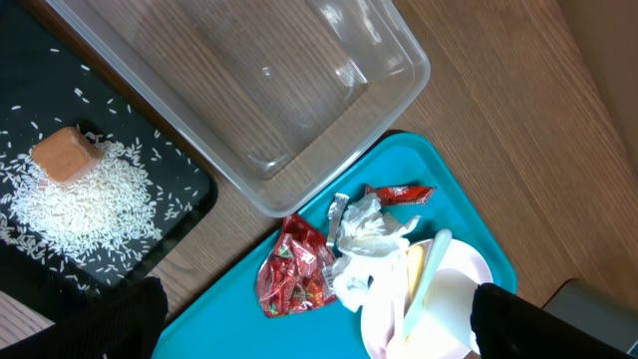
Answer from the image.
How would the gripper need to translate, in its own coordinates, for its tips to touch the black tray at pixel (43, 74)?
Left: 240 mm; up: 33 mm; forward: 219 mm
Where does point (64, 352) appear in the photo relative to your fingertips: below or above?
Below
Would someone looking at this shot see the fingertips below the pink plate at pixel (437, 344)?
No
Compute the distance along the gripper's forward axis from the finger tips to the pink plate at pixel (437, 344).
About 216 mm
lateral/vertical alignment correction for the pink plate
Right: 155 mm; down: 309 mm
